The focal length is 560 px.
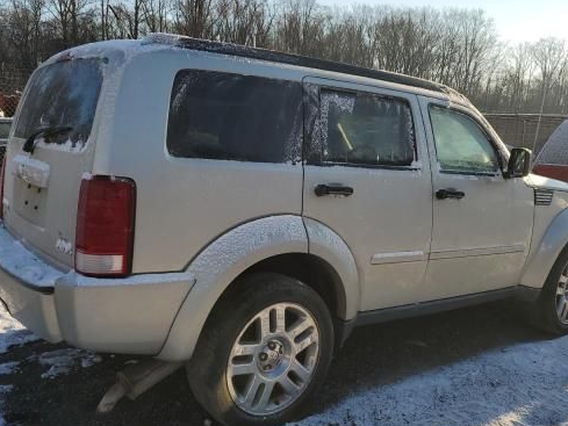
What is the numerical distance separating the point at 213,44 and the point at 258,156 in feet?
1.99

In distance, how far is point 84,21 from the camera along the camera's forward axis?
54.9m

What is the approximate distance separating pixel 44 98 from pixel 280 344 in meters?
1.95

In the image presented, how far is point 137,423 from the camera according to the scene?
3.07 meters

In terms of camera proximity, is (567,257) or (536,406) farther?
(567,257)

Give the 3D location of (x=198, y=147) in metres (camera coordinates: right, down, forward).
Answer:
(-0.41, -0.31, 2.70)

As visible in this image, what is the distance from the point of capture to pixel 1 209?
3651mm

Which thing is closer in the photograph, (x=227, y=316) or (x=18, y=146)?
(x=227, y=316)

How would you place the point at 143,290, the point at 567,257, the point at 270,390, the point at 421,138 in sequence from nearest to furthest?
the point at 143,290, the point at 270,390, the point at 421,138, the point at 567,257

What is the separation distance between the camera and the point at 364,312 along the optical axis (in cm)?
348

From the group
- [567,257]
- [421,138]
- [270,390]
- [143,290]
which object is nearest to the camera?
[143,290]

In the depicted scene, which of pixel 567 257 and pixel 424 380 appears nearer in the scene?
pixel 424 380

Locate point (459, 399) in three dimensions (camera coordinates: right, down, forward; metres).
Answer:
(1.11, 1.18, 3.51)

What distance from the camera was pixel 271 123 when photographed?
9.77ft

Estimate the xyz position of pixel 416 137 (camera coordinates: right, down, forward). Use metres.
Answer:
(0.85, -0.48, 3.65)

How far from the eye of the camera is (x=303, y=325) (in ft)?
10.2

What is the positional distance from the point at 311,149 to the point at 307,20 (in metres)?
47.2

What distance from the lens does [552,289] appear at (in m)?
4.69

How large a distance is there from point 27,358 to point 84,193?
6.41ft

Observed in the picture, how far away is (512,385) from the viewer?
12.3 feet

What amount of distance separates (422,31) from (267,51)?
263ft

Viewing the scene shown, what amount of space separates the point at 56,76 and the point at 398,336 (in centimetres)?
319

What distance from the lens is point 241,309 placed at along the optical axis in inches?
111
